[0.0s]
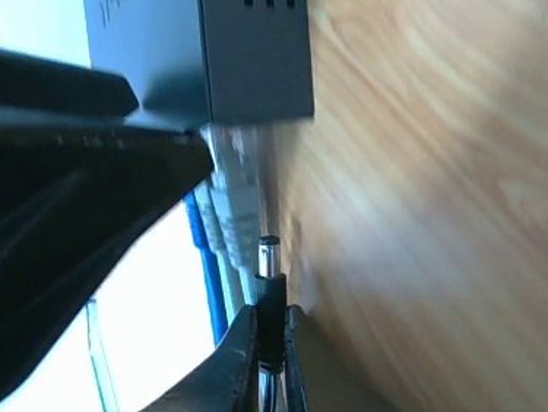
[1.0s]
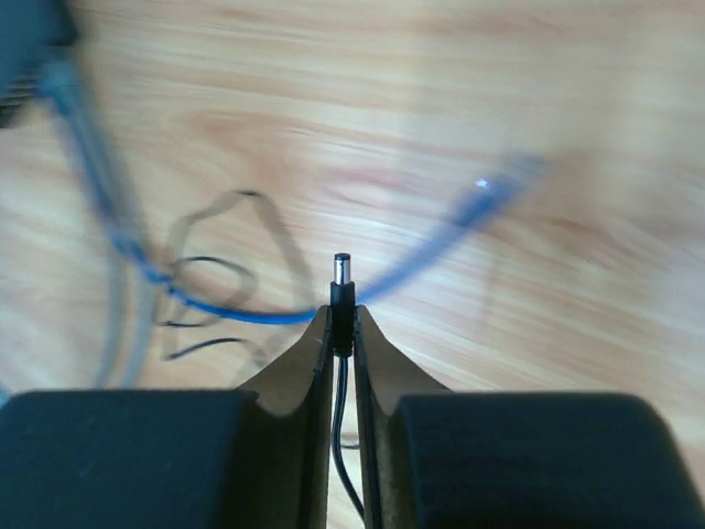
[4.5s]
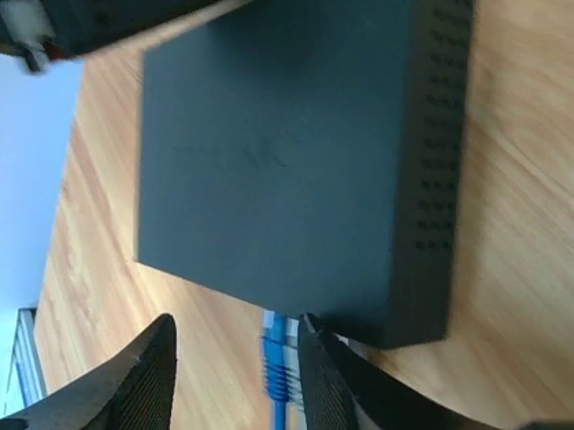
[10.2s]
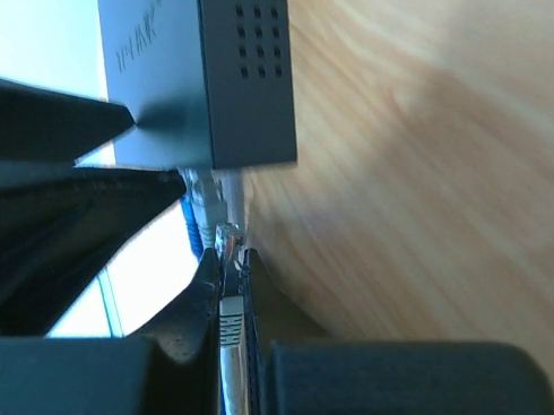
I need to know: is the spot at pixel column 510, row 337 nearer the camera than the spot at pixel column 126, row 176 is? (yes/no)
yes
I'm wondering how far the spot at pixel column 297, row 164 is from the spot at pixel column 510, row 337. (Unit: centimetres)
about 6.6 cm
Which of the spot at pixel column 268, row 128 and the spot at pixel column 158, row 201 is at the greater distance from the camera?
the spot at pixel column 158, row 201
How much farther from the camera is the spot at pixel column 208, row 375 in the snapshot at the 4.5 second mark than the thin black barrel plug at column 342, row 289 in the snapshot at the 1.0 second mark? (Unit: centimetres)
11.3 cm
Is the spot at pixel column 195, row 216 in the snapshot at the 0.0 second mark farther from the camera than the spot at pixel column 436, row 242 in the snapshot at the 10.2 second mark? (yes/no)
yes
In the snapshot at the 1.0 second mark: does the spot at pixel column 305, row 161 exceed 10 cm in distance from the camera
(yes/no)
yes
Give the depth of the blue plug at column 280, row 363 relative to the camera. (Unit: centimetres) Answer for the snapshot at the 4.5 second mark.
about 17.8 cm
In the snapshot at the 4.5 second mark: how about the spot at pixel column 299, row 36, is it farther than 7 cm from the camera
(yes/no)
yes
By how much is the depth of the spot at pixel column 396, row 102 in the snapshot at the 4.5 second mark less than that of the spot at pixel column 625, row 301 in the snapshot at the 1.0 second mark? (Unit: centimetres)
5.2 cm
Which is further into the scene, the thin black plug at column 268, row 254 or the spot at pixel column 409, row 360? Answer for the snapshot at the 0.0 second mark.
the thin black plug at column 268, row 254
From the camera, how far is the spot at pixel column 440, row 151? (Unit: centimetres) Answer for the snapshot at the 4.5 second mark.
about 13.6 cm
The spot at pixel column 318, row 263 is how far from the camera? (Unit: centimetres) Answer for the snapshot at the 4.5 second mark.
about 15.1 cm
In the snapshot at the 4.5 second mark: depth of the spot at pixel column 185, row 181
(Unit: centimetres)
about 21.0 cm
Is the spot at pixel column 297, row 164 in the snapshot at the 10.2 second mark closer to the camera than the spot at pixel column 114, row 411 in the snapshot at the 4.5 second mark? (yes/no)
no
